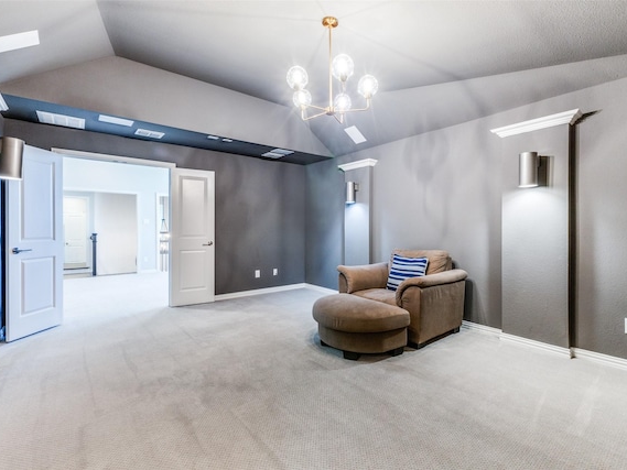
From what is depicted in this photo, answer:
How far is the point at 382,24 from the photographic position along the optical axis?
247cm

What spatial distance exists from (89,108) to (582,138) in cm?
487

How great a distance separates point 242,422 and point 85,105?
346 centimetres

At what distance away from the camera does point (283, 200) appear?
5.95 meters

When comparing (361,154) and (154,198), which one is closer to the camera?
(361,154)

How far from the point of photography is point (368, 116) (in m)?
4.30

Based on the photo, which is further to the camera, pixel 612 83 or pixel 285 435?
pixel 612 83

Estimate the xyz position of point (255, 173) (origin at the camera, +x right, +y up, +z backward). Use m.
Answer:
(-1.02, 1.09, -5.59)

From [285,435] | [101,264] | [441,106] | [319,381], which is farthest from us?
[101,264]

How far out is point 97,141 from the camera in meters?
4.21

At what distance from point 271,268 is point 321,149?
230 centimetres

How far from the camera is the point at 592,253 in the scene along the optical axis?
2782mm

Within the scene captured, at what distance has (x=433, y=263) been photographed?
3.62 metres

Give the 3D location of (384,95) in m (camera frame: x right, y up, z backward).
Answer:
(0.87, 1.72, -3.86)

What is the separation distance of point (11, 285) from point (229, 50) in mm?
3272

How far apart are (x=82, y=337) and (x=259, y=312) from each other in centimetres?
198

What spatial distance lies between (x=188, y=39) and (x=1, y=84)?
177cm

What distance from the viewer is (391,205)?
4607 mm

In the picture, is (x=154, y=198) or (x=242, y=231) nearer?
(x=242, y=231)

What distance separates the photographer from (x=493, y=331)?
345cm

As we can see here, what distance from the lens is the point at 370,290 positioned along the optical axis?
12.3 feet

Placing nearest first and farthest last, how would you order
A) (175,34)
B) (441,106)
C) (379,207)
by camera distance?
(175,34), (441,106), (379,207)

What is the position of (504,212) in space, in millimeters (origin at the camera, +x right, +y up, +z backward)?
(1990, 229, -3236)
